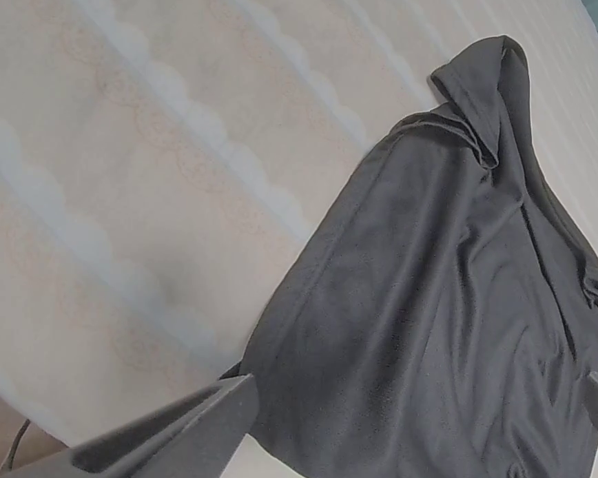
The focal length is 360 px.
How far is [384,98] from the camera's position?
0.239m

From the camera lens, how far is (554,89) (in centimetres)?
42.1

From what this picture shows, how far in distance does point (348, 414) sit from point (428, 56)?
0.919 feet

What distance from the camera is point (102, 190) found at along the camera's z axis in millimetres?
155

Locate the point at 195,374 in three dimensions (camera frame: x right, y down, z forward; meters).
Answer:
(-0.049, 0.060, 0.162)

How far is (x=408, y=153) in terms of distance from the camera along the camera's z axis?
23.7cm

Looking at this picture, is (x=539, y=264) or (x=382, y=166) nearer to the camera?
(x=382, y=166)

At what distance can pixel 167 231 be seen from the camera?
0.166m

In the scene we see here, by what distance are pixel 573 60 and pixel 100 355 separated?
0.836 m

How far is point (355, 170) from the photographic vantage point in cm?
21.9

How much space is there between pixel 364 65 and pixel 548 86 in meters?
0.377

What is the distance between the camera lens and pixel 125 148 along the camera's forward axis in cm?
16.1

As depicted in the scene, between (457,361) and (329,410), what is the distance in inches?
4.37

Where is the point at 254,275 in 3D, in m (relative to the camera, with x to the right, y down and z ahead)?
(-0.022, 0.018, 0.182)

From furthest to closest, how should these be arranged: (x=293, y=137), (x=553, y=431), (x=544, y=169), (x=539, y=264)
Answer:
(x=544, y=169)
(x=539, y=264)
(x=553, y=431)
(x=293, y=137)

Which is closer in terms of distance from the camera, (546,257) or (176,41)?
(176,41)

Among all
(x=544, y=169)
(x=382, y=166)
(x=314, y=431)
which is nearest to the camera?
(x=314, y=431)

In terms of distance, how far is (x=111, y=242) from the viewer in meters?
0.155

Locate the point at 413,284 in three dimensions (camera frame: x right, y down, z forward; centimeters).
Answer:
(7.1, 2.9, 21.9)

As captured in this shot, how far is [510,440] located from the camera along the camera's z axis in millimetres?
247

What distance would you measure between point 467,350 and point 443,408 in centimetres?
4.8

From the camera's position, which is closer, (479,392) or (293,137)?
(293,137)

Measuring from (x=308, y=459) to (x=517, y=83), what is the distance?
0.323 metres
